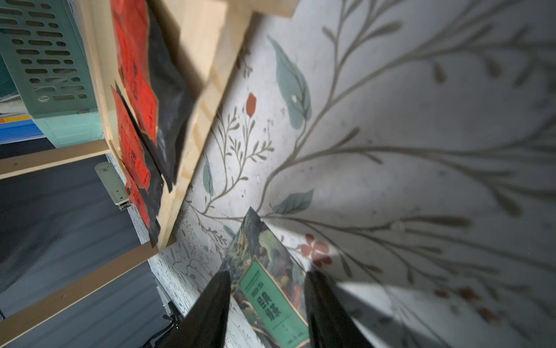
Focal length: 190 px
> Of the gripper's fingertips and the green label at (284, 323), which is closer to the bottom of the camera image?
The green label at (284, 323).
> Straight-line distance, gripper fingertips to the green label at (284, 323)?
3.8 cm.
